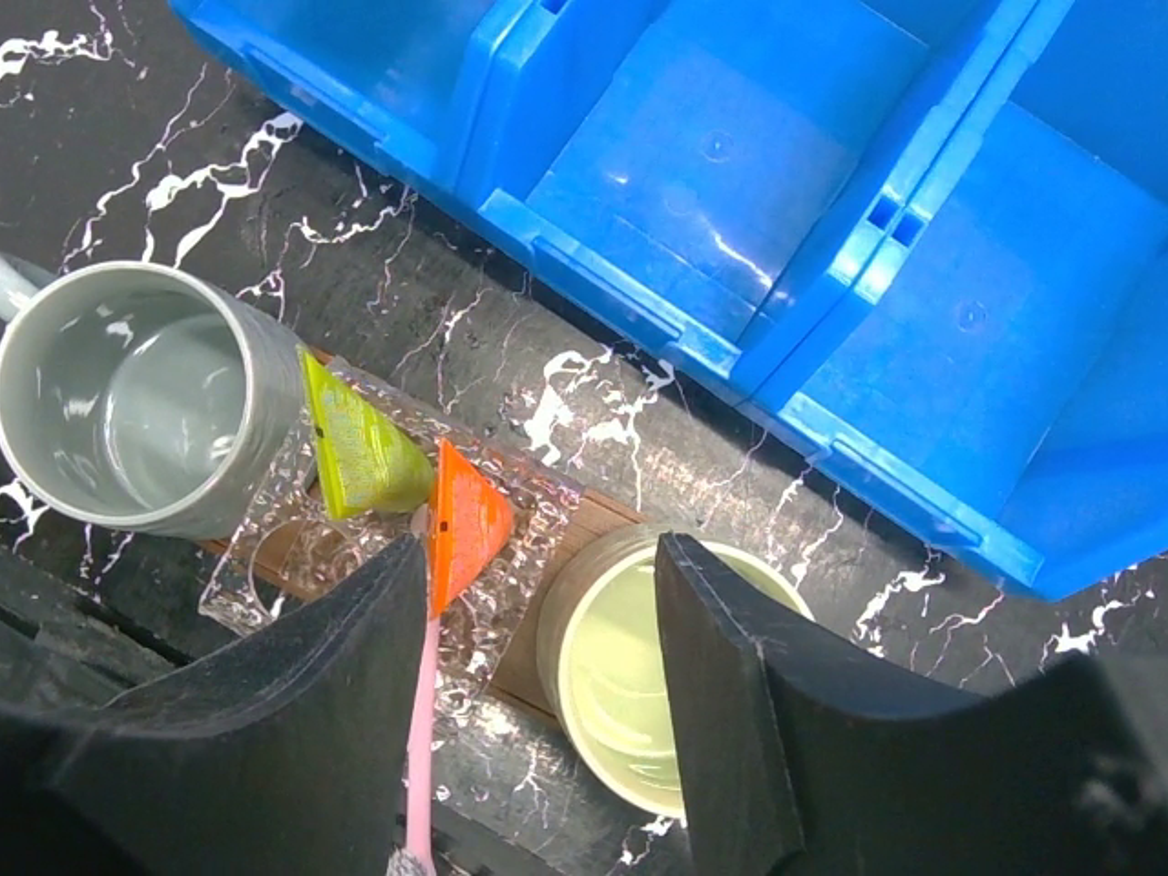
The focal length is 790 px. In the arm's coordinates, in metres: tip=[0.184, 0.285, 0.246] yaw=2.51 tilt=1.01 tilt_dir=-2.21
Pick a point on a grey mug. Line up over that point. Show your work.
Grey mug: at (145, 369)
Going straight down, the gripper lands at: (525, 545)
Offset right in the picture ≈ -0.165 m
Offset up in the picture ≈ 0.077 m
Picture right, in the arm's axes = (cos(yaw), sin(yaw)) = (cos(2.51), sin(2.51)) = (-0.807, 0.590)
Picture up, in the arm's axes = (-sin(yaw), cos(yaw)) = (-0.590, -0.807)
Move = offset right × picture right + offset up × picture up = -0.165 × (-0.807, 0.590) + 0.077 × (-0.590, -0.807) = (0.088, -0.159) m
Goal = tip + move = (0.184, 0.285) + (0.088, -0.159) = (0.272, 0.126) m
Length of the move = √(0.088² + (-0.159)²) = 0.182 m
Lined up before the move (within 0.02 m)? 0.182 ≥ 0.02, so no
